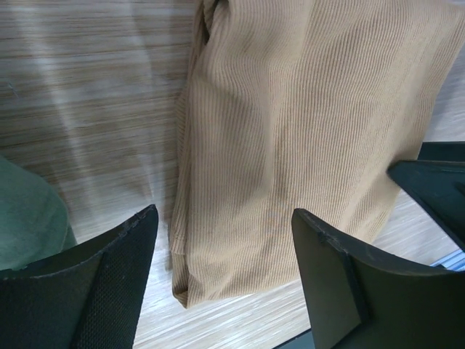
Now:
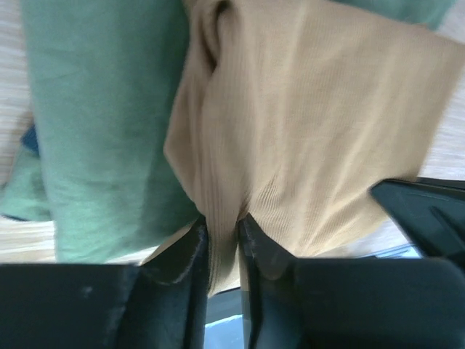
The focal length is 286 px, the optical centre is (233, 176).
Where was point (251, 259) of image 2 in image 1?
on the gripper
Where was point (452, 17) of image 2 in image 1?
out of view
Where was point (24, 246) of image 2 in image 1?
out of view
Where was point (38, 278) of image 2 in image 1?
on the gripper
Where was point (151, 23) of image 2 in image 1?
out of view
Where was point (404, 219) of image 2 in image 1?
moved
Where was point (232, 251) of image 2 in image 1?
moved
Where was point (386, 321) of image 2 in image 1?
on the gripper
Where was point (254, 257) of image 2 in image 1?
on the gripper
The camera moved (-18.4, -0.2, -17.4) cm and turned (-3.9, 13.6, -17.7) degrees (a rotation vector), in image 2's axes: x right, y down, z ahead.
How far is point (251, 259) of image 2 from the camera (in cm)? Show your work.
Same point in image 1: it moves with the camera, so can't triangulate
Depth ≈ 7.9 cm
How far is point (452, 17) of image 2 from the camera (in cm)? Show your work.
Same point in image 1: out of view, so can't triangulate
Depth ≈ 23.5 cm
